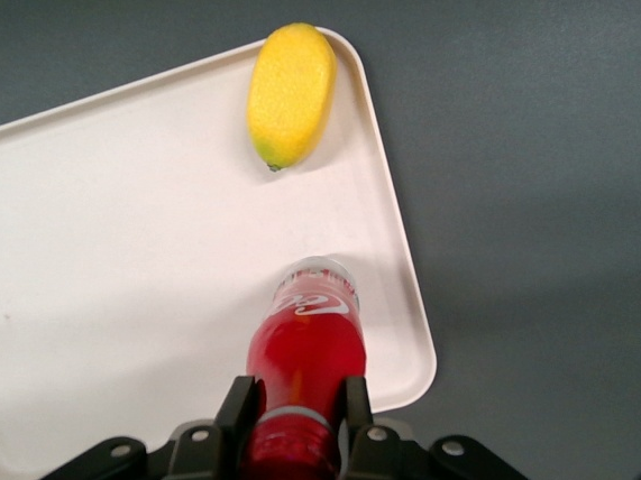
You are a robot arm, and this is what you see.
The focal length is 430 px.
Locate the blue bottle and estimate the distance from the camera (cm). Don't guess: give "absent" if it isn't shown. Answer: absent
Estimate the camera's range to the bottle. Don't guess: give "absent" if it isn't shown. Answer: I'd say 15.0 cm.
If you stretched a string from the point at 603,65 straight to the point at 218,312, how long would it be? Answer: That's roughly 30.4 cm.
Locate the cream-beige tray with one point. Don't guess: give "absent" if it isn't shown. Answer: 92,264
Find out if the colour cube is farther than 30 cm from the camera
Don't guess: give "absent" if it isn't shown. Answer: absent
